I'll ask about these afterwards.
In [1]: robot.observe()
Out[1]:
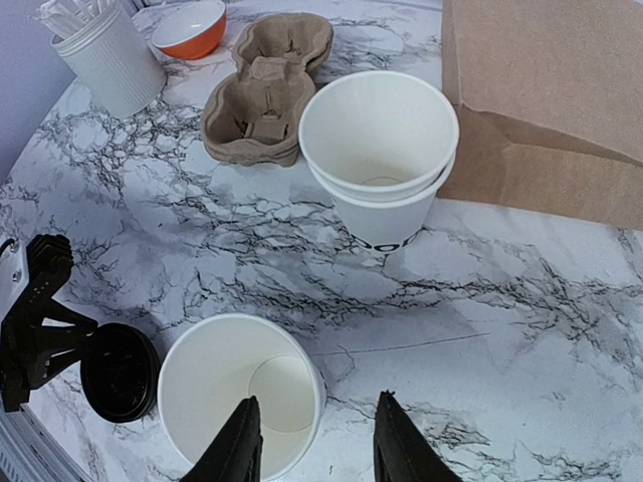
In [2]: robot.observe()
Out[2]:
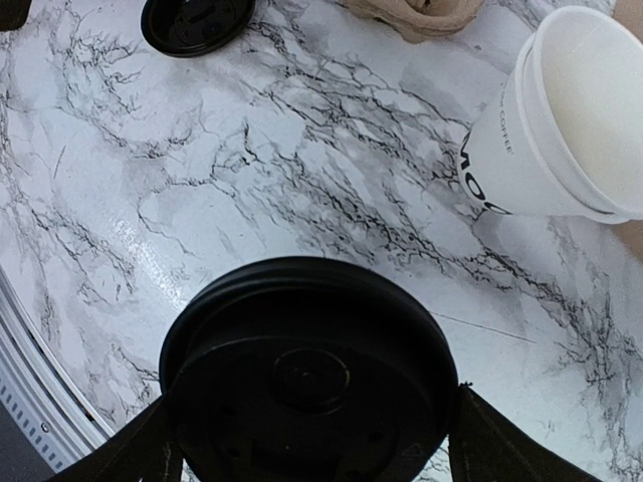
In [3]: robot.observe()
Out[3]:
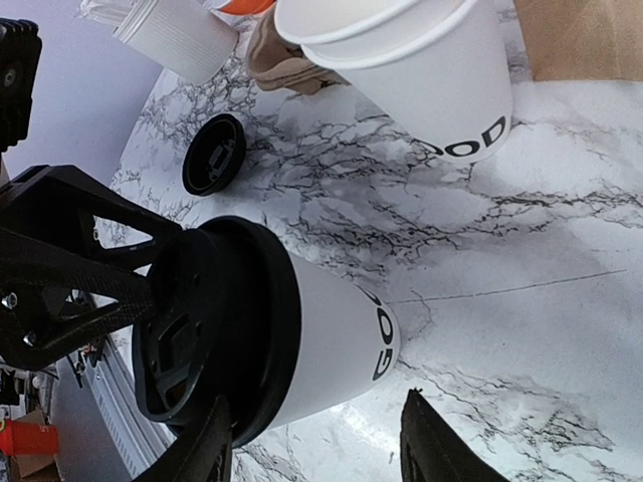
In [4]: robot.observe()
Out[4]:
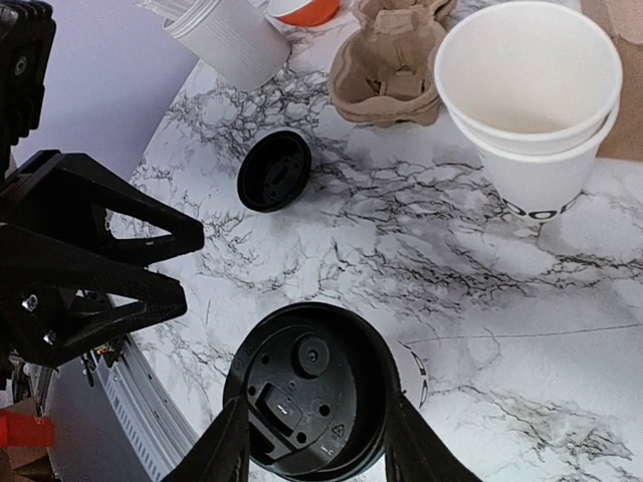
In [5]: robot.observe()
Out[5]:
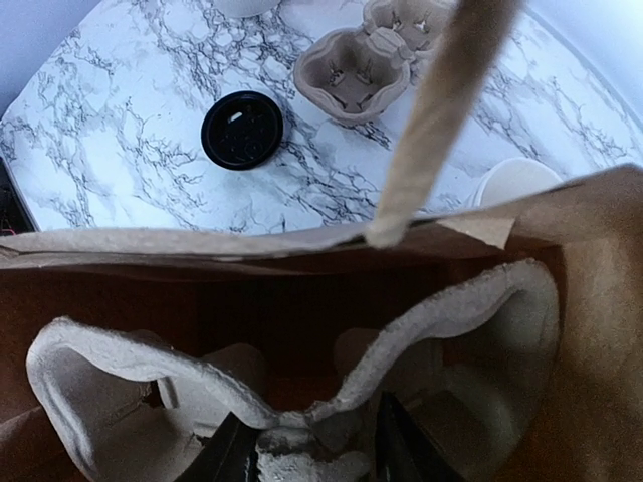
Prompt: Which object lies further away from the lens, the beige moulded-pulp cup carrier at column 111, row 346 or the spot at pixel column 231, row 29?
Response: The spot at pixel column 231, row 29.

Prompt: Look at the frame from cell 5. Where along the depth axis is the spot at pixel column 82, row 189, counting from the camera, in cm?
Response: 38.5 cm.

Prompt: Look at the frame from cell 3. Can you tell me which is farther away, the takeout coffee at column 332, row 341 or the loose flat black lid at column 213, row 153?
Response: The loose flat black lid.

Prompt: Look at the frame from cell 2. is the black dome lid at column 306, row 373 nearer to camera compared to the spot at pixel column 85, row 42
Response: Yes.

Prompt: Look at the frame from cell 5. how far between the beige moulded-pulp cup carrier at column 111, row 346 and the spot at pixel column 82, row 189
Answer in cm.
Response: 41.0 cm.

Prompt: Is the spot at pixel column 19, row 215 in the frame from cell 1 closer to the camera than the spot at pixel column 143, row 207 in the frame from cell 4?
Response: No.

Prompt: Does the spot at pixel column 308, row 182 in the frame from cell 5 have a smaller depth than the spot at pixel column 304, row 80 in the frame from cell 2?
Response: No.

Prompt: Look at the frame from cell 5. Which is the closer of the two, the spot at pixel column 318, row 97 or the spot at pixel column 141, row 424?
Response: The spot at pixel column 141, row 424.

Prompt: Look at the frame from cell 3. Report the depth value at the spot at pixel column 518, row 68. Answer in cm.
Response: 17.9 cm.

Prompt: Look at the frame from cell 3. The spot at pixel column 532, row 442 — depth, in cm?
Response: 12.6 cm.

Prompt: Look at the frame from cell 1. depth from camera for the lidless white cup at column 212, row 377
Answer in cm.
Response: 20.1 cm.

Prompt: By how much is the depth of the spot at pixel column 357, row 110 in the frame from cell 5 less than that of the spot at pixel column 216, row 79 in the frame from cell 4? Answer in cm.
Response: 19.2 cm.

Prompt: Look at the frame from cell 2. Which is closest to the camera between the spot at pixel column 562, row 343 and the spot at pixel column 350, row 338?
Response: The spot at pixel column 350, row 338.

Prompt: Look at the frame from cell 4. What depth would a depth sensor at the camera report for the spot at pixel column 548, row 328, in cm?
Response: 18.3 cm.

